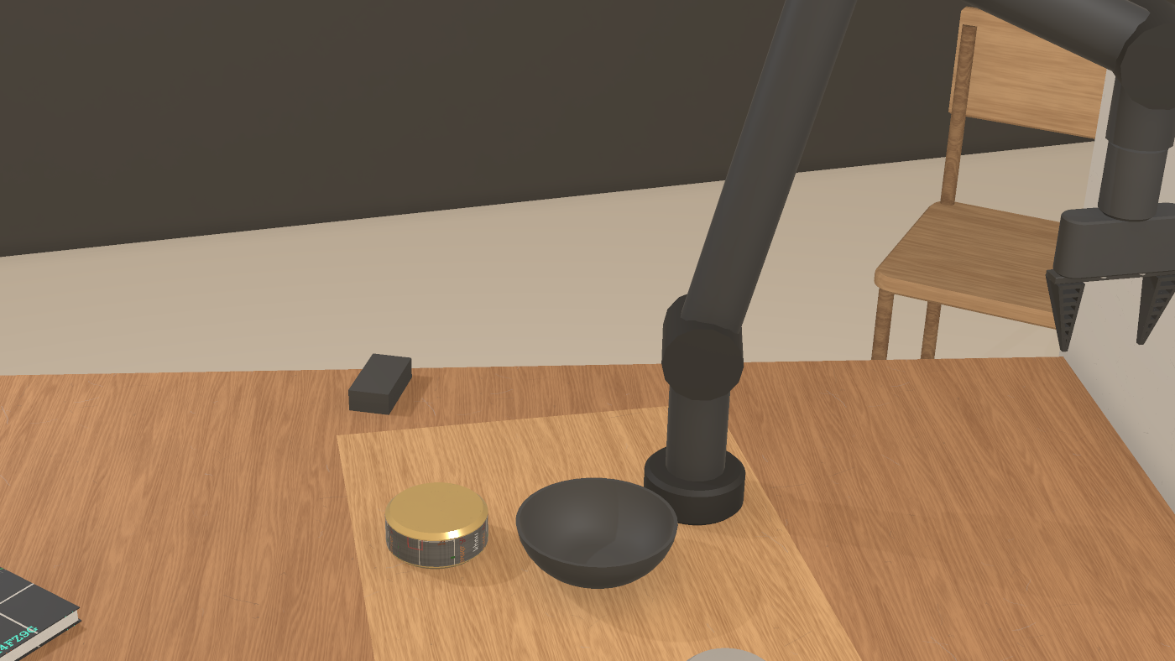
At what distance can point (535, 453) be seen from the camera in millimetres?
1547

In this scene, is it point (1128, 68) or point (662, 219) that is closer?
point (1128, 68)

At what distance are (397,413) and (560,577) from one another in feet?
1.106

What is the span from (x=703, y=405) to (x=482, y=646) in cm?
27.8

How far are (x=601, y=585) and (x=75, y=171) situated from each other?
10.050 ft

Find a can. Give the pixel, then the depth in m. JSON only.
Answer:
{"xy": [436, 525], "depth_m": 1.375}

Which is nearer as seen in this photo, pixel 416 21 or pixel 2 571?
pixel 2 571

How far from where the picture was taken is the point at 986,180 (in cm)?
470.0

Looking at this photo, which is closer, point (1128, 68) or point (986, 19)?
point (1128, 68)

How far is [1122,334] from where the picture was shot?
1.589 m

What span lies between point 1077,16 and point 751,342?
2556 millimetres

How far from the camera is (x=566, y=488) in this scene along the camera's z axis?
4.665ft

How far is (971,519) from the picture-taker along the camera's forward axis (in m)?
1.465

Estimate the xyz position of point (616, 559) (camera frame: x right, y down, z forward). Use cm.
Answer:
(2.4, 18.9, 139.1)

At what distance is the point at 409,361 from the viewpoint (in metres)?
1.655

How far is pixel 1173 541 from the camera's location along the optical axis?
1.442m

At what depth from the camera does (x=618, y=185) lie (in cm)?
456.0

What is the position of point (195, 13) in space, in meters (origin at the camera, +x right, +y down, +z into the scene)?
(-0.924, -0.750, 3.996)
